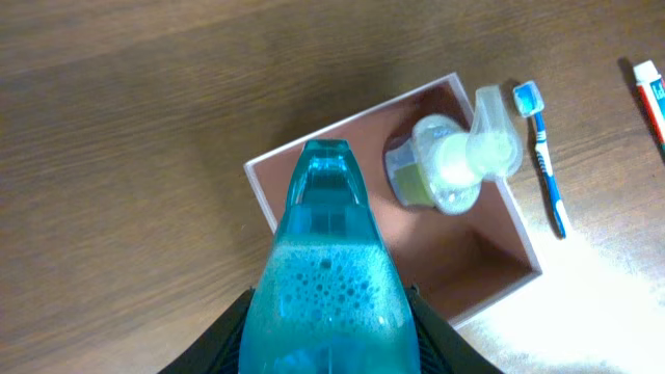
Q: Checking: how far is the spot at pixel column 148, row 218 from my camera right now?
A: Around 337 millimeters.
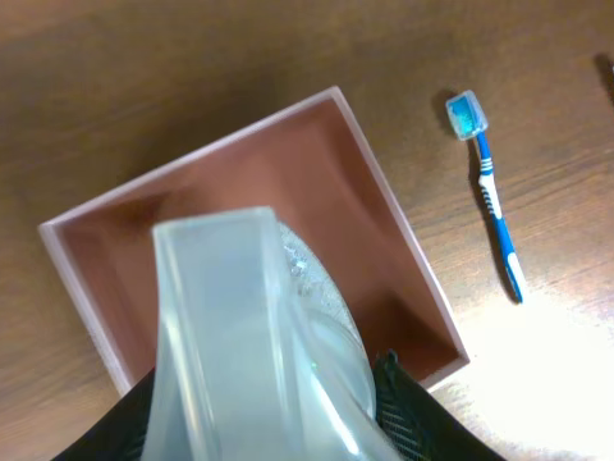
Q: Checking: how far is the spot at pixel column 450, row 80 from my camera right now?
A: Around 367 millimeters.
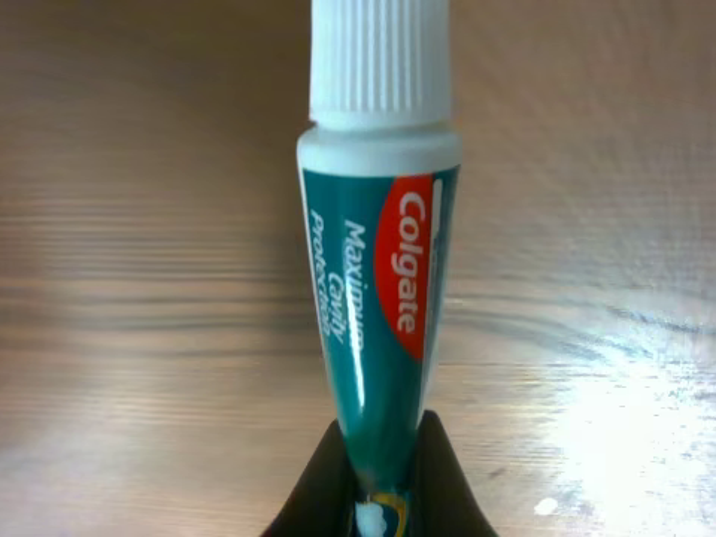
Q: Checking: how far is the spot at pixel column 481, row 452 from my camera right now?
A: Around 166 millimeters.
